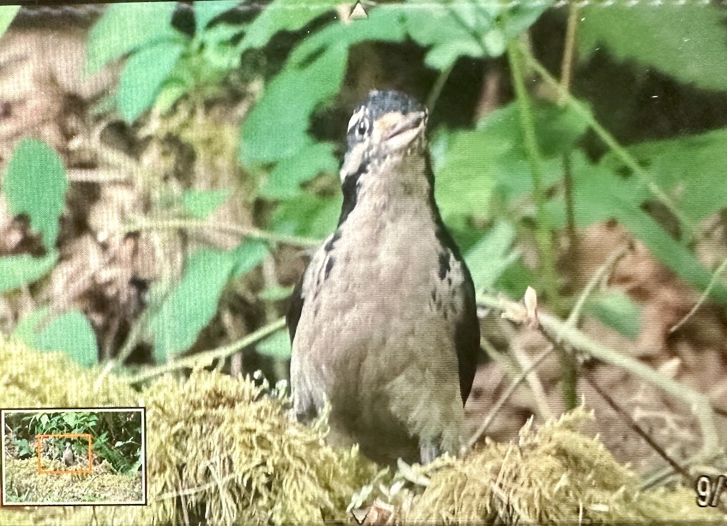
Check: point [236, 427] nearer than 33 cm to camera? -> no
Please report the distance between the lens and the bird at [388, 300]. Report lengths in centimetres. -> About 42.4 cm.
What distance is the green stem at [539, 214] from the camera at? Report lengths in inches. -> 16.9 in from the camera.
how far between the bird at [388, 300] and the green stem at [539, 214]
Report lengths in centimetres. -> Around 7.3 cm.
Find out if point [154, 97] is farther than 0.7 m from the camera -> no
